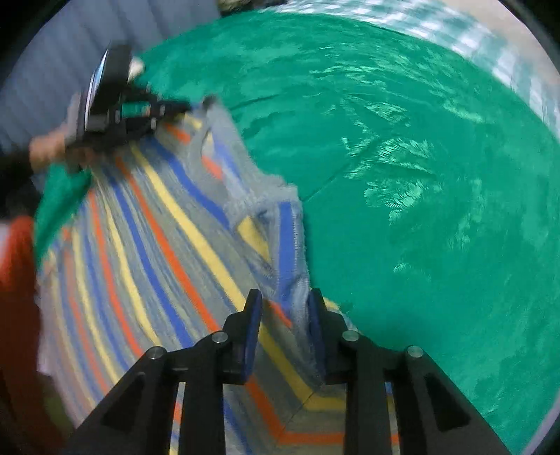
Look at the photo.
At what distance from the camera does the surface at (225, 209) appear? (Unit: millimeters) 146
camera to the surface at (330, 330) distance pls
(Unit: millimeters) 82
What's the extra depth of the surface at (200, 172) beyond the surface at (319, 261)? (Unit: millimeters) 39
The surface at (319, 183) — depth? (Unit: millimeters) 143
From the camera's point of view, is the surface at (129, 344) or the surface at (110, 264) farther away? surface at (110, 264)
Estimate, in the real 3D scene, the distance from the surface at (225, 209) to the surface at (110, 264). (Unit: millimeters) 122
